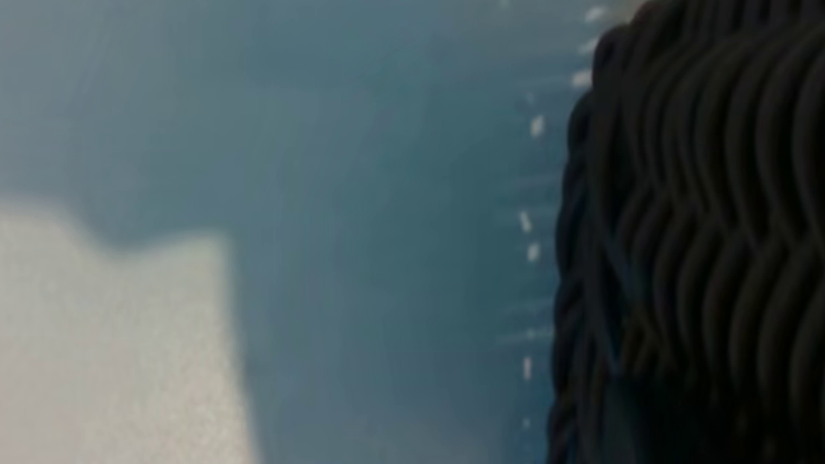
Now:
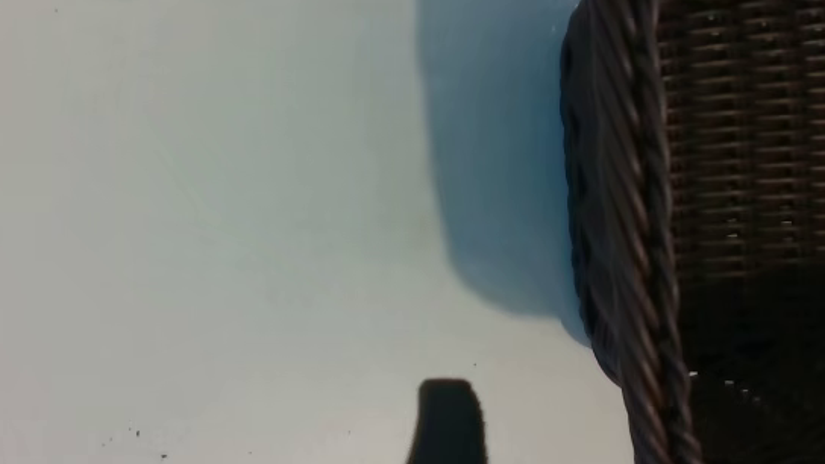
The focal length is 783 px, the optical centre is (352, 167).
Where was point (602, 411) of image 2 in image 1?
out of view
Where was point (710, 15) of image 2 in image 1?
out of view
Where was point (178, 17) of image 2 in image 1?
out of view
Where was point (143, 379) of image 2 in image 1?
out of view
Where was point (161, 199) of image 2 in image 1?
out of view
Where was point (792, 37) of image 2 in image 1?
out of view
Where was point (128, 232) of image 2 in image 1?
out of view
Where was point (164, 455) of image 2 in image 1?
out of view
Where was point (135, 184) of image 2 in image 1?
out of view
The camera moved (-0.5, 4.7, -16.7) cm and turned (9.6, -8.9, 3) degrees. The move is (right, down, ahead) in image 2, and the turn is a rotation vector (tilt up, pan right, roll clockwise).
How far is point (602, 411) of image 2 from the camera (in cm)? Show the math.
In image 1: out of view, so can't triangulate
Estimated depth ≈ 35.8 cm
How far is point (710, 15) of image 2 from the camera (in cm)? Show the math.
In image 1: out of view, so can't triangulate
Estimated depth ≈ 33.6 cm
